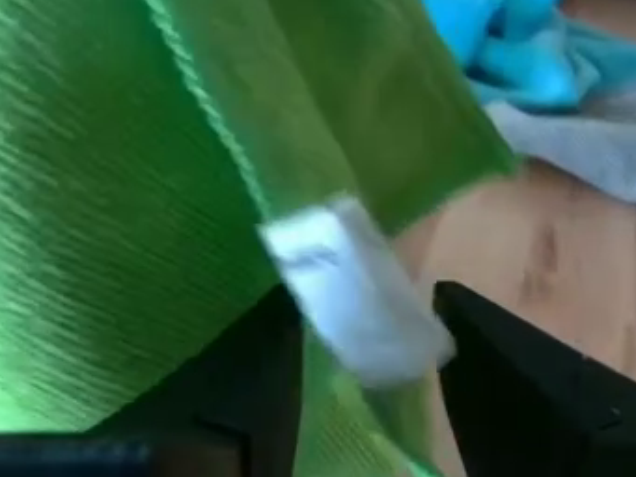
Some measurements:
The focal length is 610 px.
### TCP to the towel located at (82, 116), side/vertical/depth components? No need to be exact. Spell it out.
Left: forty-seven millimetres; up: thirty-seven millimetres; back: five millimetres.

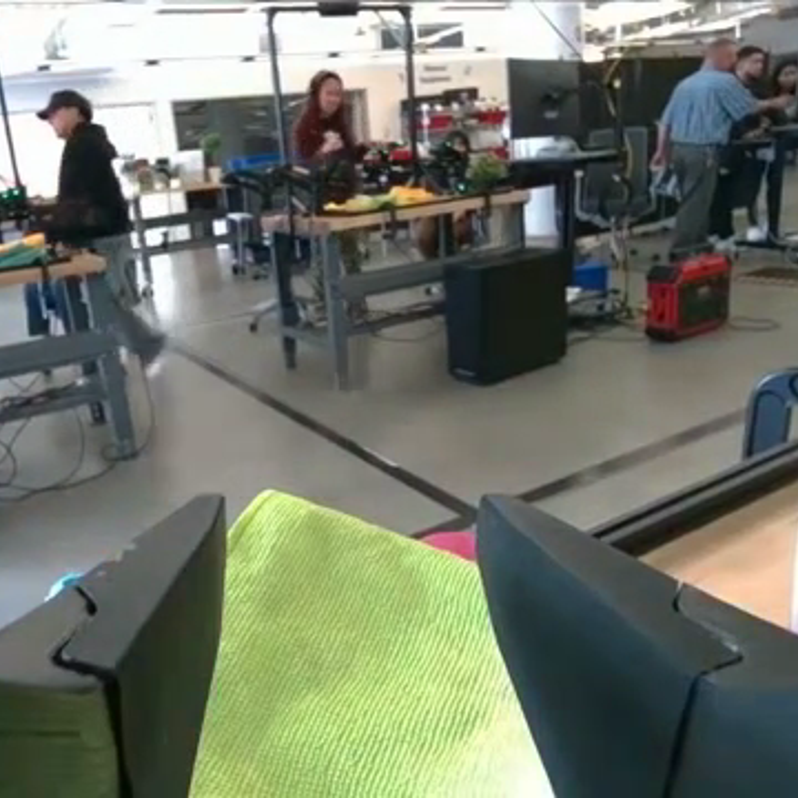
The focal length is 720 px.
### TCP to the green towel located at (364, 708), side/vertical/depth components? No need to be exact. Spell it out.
Right: ten millimetres; down: one hundred nine millimetres; forward: eighty-one millimetres.

